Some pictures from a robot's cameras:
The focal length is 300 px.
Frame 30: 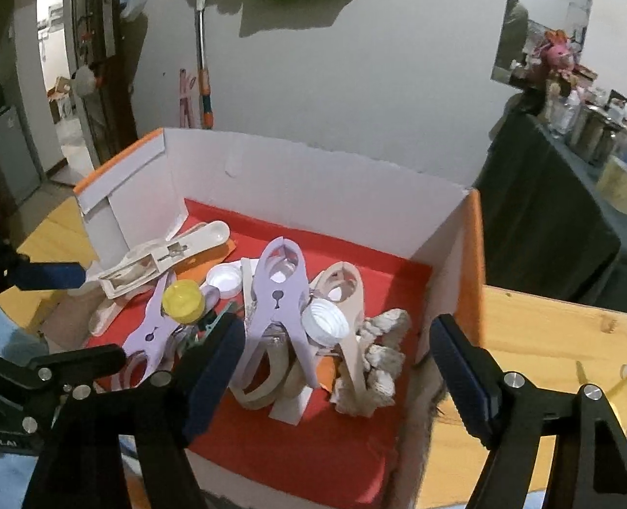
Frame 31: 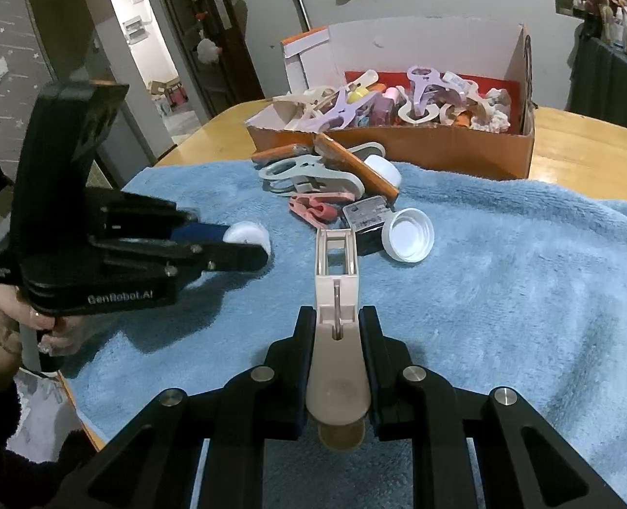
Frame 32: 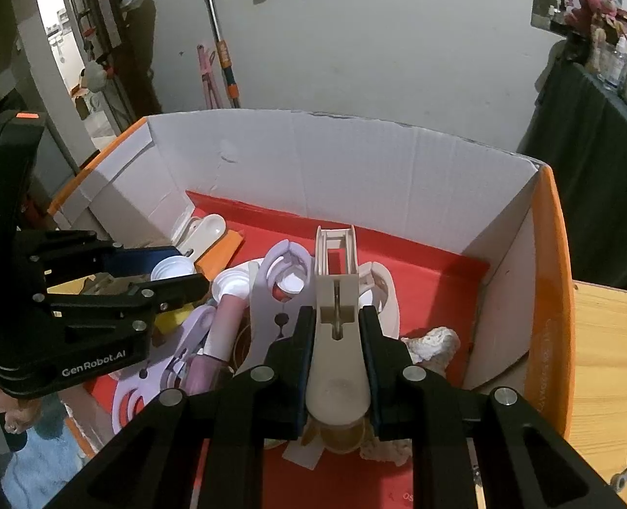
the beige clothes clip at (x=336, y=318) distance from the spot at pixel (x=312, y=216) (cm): 12
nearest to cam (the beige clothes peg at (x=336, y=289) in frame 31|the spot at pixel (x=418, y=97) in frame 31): beige clothes peg at (x=336, y=289) in frame 31
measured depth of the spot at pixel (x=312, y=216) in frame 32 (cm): 22
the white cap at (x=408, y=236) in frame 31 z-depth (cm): 17
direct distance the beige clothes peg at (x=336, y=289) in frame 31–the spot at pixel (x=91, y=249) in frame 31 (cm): 12
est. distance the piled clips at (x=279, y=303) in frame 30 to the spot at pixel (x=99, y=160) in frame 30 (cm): 171
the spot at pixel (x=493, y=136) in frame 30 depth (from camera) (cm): 81
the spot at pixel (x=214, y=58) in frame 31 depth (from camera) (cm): 86
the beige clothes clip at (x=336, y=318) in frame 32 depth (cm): 11
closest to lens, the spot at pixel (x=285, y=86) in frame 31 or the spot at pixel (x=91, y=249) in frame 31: spot at pixel (x=91, y=249) in frame 31
